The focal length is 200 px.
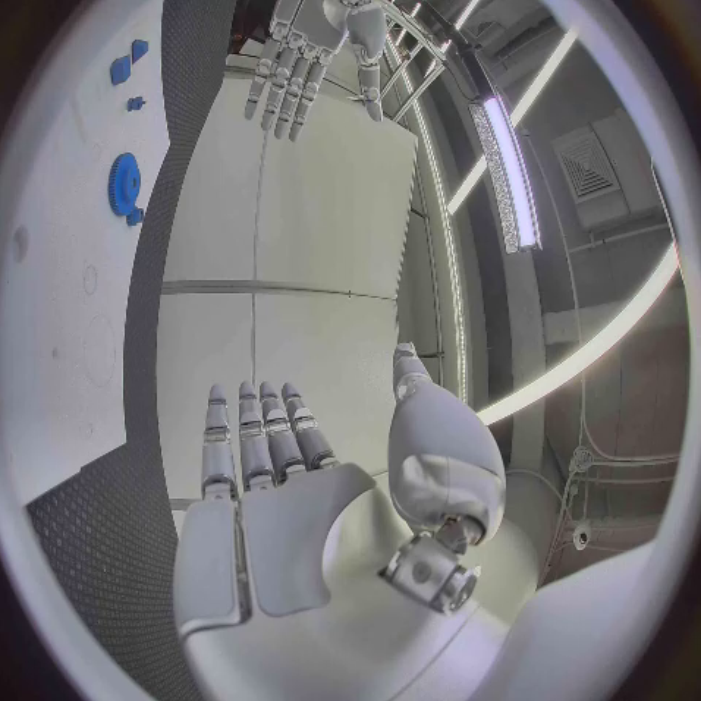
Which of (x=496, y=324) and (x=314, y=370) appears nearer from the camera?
(x=314, y=370)

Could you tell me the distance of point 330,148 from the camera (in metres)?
0.865

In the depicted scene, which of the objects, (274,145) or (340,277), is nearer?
(274,145)

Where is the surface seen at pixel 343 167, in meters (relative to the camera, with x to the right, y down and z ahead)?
(-0.032, -0.832, 0.941)

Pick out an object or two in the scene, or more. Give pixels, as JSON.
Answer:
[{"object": "gear", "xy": [126, 185]}]

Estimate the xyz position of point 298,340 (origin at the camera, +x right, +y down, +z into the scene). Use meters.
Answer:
(-0.288, -0.041, 1.067)

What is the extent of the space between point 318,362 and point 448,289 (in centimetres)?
175.6

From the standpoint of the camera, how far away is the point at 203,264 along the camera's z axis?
2.597 ft

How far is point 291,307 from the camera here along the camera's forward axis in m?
1.054

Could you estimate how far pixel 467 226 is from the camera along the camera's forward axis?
2.077m

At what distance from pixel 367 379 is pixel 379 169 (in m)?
1.082

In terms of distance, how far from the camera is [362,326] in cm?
127.3

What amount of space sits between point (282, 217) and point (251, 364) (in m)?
0.635

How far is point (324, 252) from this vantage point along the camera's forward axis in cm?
108.4

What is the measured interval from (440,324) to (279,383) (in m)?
1.876

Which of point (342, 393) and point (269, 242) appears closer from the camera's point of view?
point (269, 242)

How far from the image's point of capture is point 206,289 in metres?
0.828

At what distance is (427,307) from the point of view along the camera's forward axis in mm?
2287
